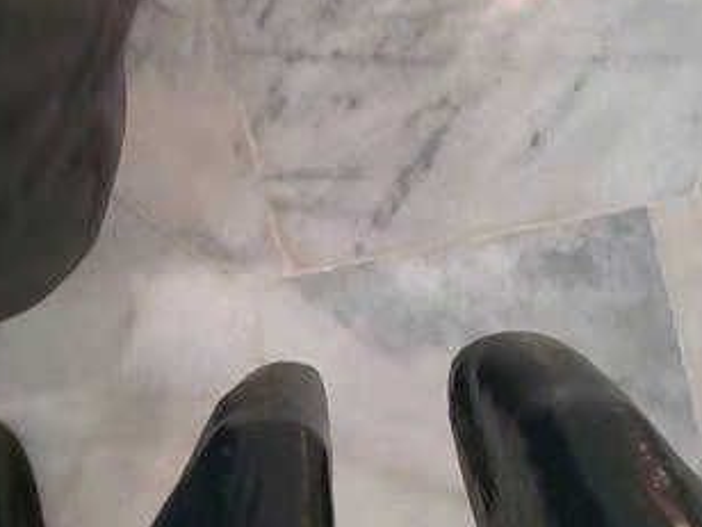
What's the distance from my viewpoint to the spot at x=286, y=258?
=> Its depth is about 0.661 metres.
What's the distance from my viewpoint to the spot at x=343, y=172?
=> Its depth is about 0.673 metres.
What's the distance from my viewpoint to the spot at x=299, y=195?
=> Its depth is about 0.665 metres.
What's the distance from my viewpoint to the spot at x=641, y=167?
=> Its depth is about 0.721 metres.
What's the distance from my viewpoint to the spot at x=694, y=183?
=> Its depth is about 0.726 metres.
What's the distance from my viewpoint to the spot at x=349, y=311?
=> Its depth is about 0.670 metres.
